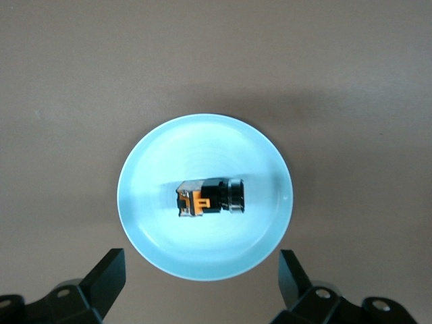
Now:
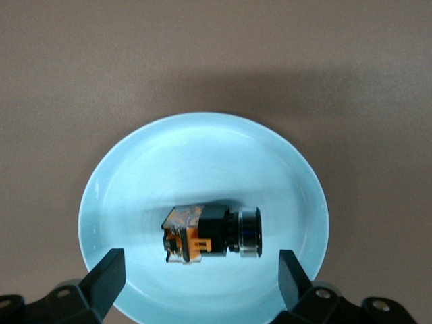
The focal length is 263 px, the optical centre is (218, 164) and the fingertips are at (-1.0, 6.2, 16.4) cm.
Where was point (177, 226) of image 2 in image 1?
[187, 190]
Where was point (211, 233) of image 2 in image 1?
[210, 195]
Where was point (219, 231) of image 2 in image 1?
[215, 194]
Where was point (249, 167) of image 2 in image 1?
[237, 153]
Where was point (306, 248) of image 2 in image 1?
[277, 213]
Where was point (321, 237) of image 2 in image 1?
[288, 204]
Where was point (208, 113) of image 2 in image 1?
[208, 114]
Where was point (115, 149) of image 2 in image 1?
[143, 140]
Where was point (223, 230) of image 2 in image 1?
[218, 193]
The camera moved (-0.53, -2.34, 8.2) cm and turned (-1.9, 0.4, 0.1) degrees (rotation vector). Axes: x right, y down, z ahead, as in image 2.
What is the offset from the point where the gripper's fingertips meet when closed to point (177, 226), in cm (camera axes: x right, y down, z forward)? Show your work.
Same point in image 1: (187, 190)
Lens distortion: small
Without the rotation = (187, 190) rotated by (1.9, -0.4, -0.1) degrees = (185, 181)
Shift in y = 181 - 226 = -45 px
Pixels from centre = 181 - 164 = 17 px
Depth = (focal length * move down - pixels from centre * move ahead) / shift = (263 * (-2.34) - 17 * 8.2) / (-45) = (-615.42 - 139.4) / (-45) = -754.82 / (-45) = 16.8 cm
Right of the camera = (x - centre x) * depth / focal length = (177 - 218) * 16.8 / 263 = -2.6 cm
Down from the camera = (y - centre y) * depth / focal length = (226 - 164) * 16.8 / 263 = 4.0 cm
Offset = (right, down, depth) - fingertips = (-2.6, 4.0, 16.8) - (-1.0, 6.2, 16.4) = (-1.6, -2.2, 0.4) cm
Is that point where the fingertips would close? no
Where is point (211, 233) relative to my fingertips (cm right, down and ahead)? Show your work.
Same point in image 1: (210, 195)
Lens distortion: small
Without the rotation = (210, 195) rotated by (1.9, -0.4, -0.1) degrees = (208, 186)
Shift in y = 186 - 233 = -47 px
Pixels from centre = 186 - 164 = 22 px
Depth = (focal length * move down - pixels from centre * move ahead) / shift = (263 * (-2.34) - 22 * 8.2) / (-47) = (-615.42 - 180.4) / (-47) = -795.82 / (-47) = 16.9 cm
Right of the camera = (x - centre x) * depth / focal length = (211 - 218) * 16.9 / 263 = -0.4 cm
Down from the camera = (y - centre y) * depth / focal length = (233 - 164) * 16.9 / 263 = 4.4 cm
Offset = (right, down, depth) - fingertips = (-0.4, 4.4, 16.9) - (-1.0, 6.2, 16.4) = (0.6, -1.8, 0.5) cm
Is that point where the fingertips would close? maybe
